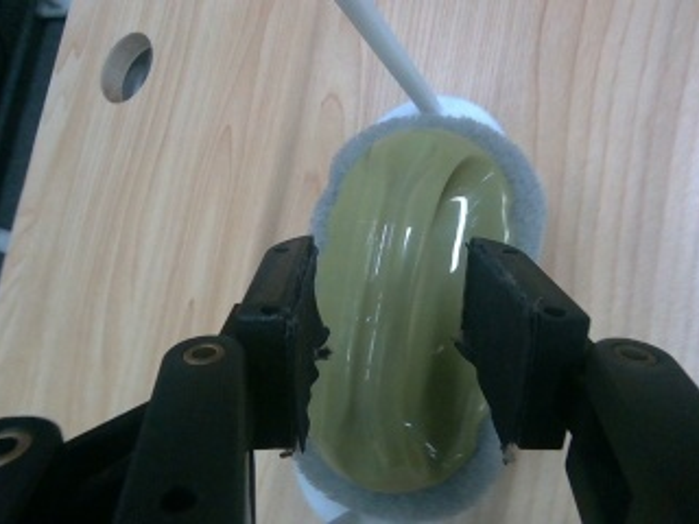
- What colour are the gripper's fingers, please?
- The gripper's fingers are black.
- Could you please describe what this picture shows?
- A black two-fingered gripper is positioned around a shiny, rounded object with a fuzzy grey rim and a pale rod, on a wooden surface.
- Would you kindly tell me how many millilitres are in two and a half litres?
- 2,500 millilitres.
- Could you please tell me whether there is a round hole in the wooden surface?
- Yes, there is.
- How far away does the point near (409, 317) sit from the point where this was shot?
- 11.7 centimeters
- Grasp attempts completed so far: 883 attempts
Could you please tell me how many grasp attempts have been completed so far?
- So far, 883 grasp attempts have been completed.
